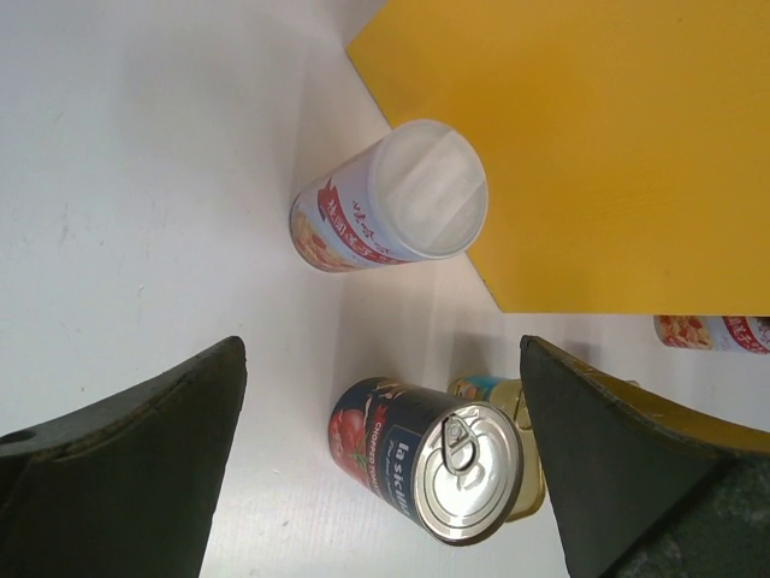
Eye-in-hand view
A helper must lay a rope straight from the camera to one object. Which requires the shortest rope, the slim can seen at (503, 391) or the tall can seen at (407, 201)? the tall can
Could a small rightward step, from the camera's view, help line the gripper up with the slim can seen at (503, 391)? yes
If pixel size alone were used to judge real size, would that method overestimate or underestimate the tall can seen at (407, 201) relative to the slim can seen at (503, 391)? overestimate
